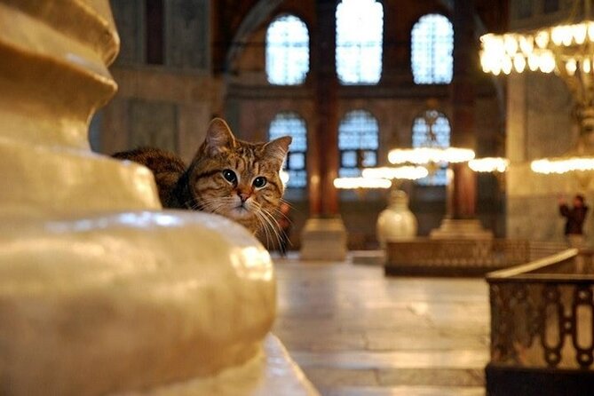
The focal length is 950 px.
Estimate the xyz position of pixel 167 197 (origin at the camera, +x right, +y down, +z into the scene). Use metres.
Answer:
(-0.51, 0.00, 3.73)

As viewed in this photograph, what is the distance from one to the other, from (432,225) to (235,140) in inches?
1301

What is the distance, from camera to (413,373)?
6.57 m

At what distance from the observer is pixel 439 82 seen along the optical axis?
3625cm

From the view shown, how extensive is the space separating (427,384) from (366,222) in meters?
30.1

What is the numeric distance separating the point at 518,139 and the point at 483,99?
17.0m

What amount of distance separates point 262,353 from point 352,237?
3392 centimetres

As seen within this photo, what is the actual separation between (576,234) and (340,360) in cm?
1020

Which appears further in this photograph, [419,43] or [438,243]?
[419,43]

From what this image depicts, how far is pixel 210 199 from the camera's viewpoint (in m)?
3.43

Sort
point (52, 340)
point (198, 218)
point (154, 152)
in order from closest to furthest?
point (52, 340) → point (198, 218) → point (154, 152)

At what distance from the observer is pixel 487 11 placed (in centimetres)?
3022

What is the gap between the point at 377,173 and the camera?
2428 cm

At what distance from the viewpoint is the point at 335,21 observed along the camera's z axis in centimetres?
2514

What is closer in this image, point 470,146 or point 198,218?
point 198,218

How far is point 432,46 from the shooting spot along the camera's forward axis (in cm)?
3669

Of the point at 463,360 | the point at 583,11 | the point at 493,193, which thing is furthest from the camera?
the point at 493,193

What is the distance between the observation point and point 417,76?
3653 cm

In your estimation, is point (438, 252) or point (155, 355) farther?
point (438, 252)

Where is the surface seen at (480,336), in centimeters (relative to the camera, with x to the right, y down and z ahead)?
(170, 128, 877)

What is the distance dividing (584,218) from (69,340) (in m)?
16.6

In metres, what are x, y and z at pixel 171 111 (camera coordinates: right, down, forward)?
(-2.62, -1.81, 19.89)

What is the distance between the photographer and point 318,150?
1027 inches
